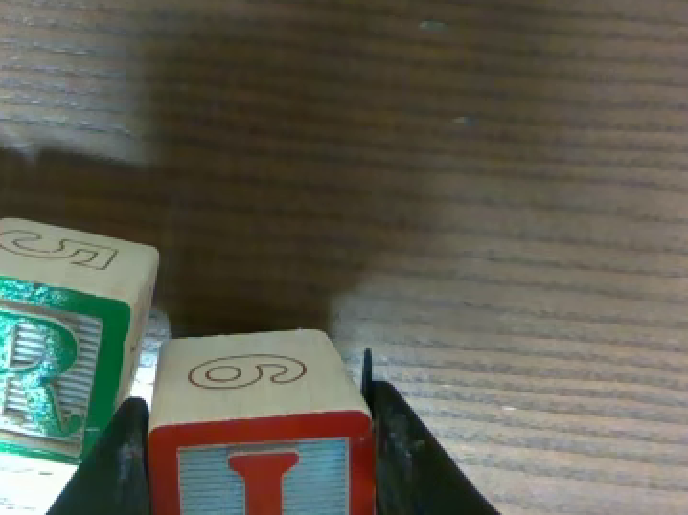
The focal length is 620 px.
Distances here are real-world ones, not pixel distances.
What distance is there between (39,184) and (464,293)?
0.08 m

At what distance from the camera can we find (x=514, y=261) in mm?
124

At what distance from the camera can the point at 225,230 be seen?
0.371 feet

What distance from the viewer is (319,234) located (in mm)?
116

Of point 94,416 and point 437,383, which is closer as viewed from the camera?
point 94,416

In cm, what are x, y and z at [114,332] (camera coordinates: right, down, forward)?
(-3.2, 1.1, 8.4)

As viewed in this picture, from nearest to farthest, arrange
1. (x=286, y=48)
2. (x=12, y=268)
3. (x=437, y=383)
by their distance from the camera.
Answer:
1. (x=12, y=268)
2. (x=286, y=48)
3. (x=437, y=383)

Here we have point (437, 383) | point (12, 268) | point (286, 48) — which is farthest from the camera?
point (437, 383)

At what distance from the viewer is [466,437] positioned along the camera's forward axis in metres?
0.13

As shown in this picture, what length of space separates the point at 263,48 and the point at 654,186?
0.251ft

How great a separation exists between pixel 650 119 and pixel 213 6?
0.266 feet

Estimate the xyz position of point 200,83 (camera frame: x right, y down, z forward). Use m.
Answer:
(-0.025, -0.031, 0.105)

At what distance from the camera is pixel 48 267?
0.285 feet

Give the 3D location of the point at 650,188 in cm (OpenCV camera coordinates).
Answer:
(5.6, -1.3, 12.4)

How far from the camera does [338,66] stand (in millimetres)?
109

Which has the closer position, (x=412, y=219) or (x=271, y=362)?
(x=271, y=362)

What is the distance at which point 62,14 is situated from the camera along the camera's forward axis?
3.88 inches

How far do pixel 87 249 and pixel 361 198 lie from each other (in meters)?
0.05

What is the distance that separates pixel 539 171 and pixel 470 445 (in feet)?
0.18

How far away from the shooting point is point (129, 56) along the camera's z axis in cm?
10.2

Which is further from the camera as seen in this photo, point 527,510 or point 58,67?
point 527,510

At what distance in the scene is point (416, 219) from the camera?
0.12 metres

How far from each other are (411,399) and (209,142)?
0.209 ft
